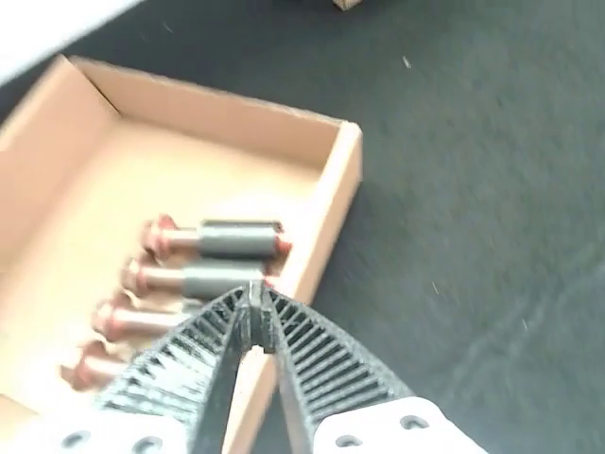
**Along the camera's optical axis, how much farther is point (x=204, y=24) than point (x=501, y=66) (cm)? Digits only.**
5

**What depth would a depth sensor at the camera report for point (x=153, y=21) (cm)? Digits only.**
40

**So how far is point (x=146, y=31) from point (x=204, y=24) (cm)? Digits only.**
6

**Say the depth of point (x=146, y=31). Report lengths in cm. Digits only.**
39

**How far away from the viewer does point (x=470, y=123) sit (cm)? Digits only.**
32

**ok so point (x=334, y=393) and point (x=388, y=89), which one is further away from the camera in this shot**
point (x=388, y=89)

